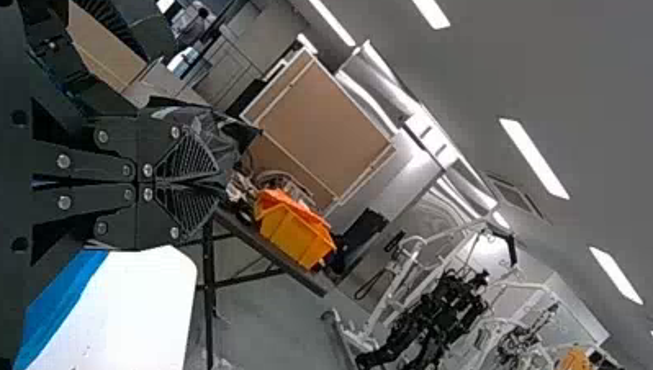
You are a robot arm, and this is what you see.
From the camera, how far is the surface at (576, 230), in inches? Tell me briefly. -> The surface at (576, 230) has a depth from the camera of 174.0 in.
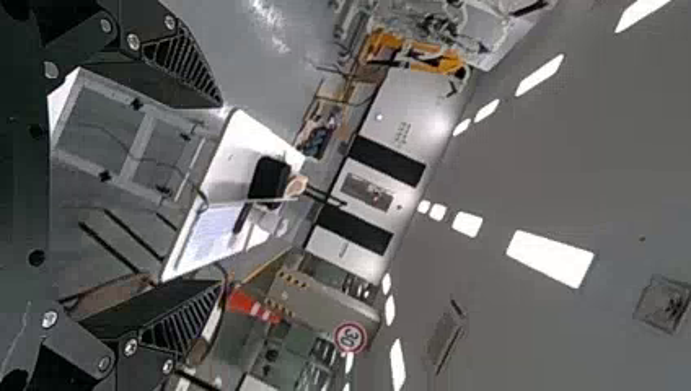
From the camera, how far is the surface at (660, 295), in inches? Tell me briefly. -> The surface at (660, 295) has a depth from the camera of 67.2 in.
